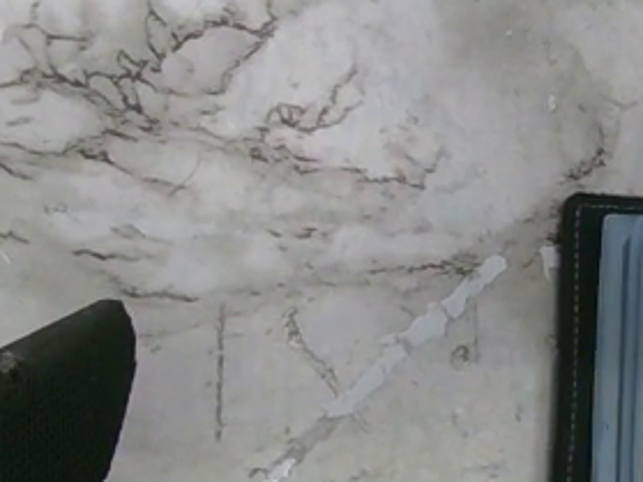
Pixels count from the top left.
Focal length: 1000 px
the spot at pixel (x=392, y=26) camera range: 10.1 in
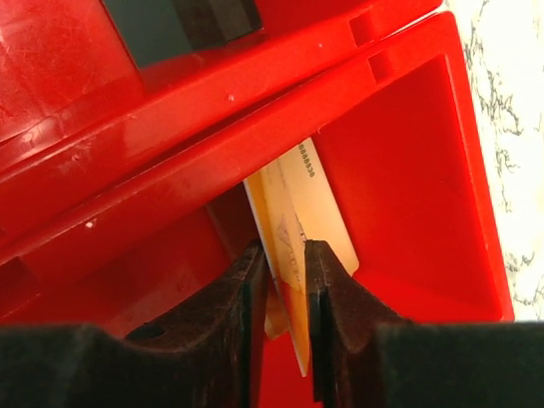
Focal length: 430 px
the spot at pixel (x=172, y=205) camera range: 3.2 in
